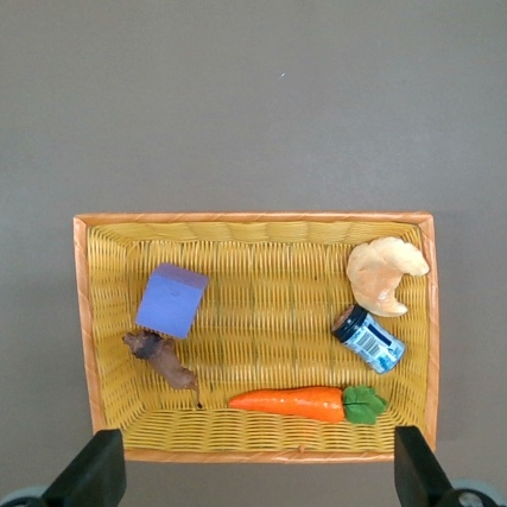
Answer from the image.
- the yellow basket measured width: 0.394 meters
